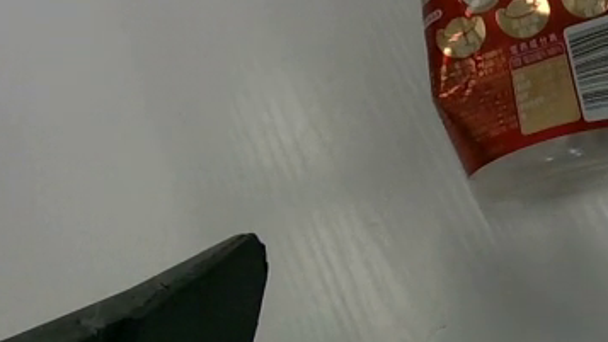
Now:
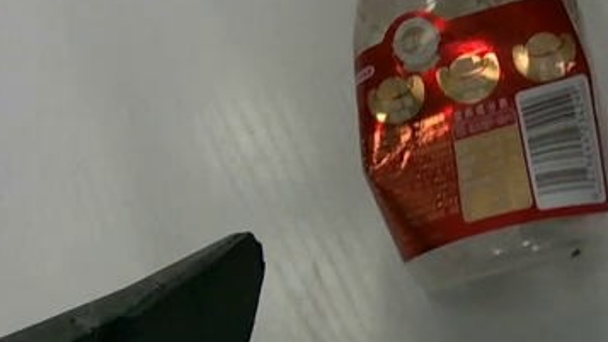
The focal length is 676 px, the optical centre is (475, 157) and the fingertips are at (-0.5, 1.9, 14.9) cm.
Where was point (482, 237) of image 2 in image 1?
[538, 146]
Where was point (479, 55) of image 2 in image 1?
out of view
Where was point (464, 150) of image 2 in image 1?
[520, 77]
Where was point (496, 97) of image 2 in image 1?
[547, 33]
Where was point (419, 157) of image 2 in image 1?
[482, 85]
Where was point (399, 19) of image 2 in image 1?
out of view
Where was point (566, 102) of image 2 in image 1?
[607, 34]
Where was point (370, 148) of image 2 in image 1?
[438, 80]
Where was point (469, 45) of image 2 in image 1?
out of view
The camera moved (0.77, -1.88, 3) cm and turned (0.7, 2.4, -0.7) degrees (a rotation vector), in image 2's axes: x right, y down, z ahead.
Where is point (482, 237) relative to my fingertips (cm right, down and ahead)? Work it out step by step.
Same point in image 1: (538, 146)
Lens distortion: small
Corrected for the turn = (538, 146) rotated by (-0.7, -2.4, 0.7) degrees = (510, 155)
Disparity in y = 155 - 237 = -82 px
Pixels from centre = 155 - 157 = -2 px
Depth = (focal length * move down - pixels from centre * move ahead) / disparity = (676 * (-1.88) - (-2) * 3) / (-82) = (-1270.88 - (-6)) / (-82) = -1264.88 / (-82) = 15.4 cm
Right of the camera = (x - centre x) * depth / focal length = (482 - 475) * 15.4 / 676 = 0.2 cm
Down from the camera = (y - centre y) * depth / focal length = (237 - 157) * 15.4 / 676 = 1.8 cm
From the fingertips = (right, down, depth) - fingertips = (0.2, 1.8, 15.4) - (-0.5, 1.9, 14.9) = (0.7, -0.1, 0.5) cm
Would the fingertips close on that exact spot? yes
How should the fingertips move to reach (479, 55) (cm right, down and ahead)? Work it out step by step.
Same point in image 1: out of view, so can't triangulate
Depth by eye ~ 16.5 cm
Right of the camera = (x - centre x) * depth / focal length = (479 - 475) * 16.5 / 676 = 0.1 cm
Down from the camera = (y - centre y) * depth / focal length = (55 - 157) * 16.5 / 676 = -2.5 cm
From the fingertips = (right, down, depth) - fingertips = (0.1, -2.5, 16.5) - (-0.5, 1.9, 14.9) = (0.6, -4.4, 1.6) cm
Would the fingertips close on that exact spot? no
